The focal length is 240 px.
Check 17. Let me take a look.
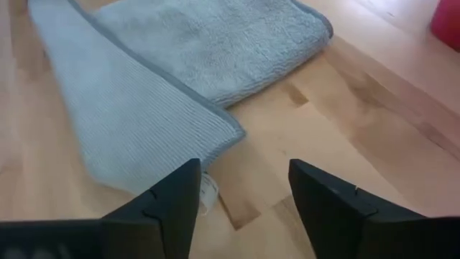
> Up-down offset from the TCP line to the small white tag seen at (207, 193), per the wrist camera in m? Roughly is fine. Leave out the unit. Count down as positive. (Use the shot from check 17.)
0.03
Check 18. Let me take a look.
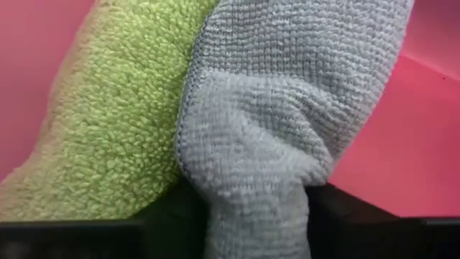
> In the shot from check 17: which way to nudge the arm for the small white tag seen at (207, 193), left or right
left
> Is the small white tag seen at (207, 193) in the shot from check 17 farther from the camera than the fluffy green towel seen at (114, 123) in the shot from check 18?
Yes
